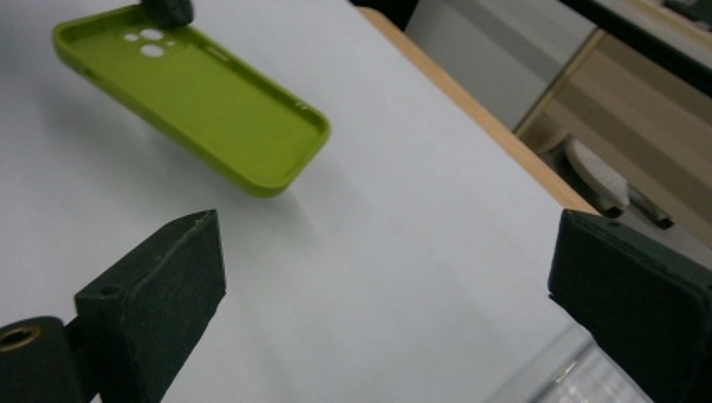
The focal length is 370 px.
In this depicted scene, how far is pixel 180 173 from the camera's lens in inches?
9.97

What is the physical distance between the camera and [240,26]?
424 millimetres

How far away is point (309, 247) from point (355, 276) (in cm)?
3.6

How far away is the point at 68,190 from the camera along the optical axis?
21.6 cm

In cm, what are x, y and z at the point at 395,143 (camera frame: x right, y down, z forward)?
(4.1, -5.8, 36.9)

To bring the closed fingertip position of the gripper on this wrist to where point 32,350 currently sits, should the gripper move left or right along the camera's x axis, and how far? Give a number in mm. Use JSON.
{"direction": "left", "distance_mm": 54}

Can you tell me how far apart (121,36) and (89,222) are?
11.8 cm

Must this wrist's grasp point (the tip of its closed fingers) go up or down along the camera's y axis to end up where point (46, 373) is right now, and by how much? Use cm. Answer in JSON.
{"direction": "down", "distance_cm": 1.6}

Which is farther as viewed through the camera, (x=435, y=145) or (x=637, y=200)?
(x=637, y=200)

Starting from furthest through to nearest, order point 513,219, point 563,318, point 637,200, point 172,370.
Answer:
point 637,200
point 513,219
point 563,318
point 172,370

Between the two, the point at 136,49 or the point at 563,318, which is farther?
the point at 563,318

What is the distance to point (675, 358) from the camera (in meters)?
0.063

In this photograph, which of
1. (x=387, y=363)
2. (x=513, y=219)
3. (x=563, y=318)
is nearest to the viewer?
(x=387, y=363)

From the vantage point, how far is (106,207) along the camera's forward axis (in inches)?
8.58

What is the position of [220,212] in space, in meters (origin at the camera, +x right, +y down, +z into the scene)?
(-0.090, 0.008, 0.243)

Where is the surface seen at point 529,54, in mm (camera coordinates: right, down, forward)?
(652, -546, 1354)

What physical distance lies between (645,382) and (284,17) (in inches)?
20.31

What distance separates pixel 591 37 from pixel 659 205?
59.2cm

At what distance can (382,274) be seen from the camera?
0.835ft

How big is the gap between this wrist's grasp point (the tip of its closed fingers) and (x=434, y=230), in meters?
0.199

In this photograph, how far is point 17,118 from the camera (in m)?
0.237

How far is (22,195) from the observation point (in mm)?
205

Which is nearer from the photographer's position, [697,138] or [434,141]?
[434,141]

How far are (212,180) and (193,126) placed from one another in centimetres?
5.8

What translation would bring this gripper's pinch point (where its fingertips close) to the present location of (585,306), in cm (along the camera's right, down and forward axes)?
(4.4, 1.8, -2.9)

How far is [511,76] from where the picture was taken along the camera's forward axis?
4.685ft

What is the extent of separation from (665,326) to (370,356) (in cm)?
16.9
